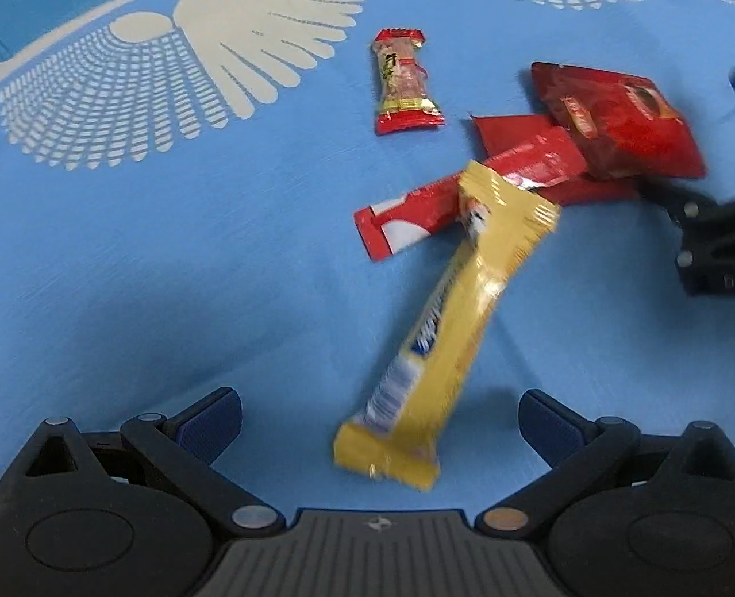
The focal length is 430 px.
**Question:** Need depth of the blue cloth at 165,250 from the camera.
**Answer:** 0.154 m

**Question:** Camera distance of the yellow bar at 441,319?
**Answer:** 0.133 m

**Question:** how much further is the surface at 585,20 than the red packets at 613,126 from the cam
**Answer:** 0.039 m

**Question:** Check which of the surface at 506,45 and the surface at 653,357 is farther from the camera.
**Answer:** the surface at 506,45

